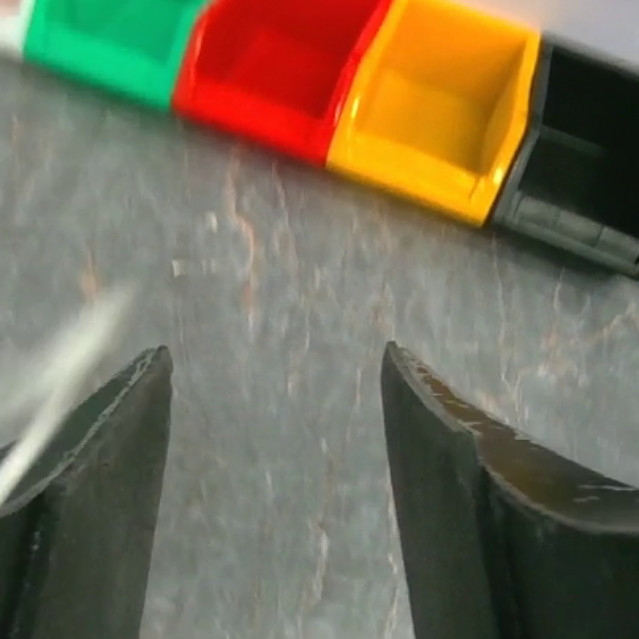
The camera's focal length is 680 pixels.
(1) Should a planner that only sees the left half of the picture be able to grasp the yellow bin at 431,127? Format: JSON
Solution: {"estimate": "no"}
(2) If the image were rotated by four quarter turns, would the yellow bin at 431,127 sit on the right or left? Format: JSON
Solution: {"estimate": "right"}
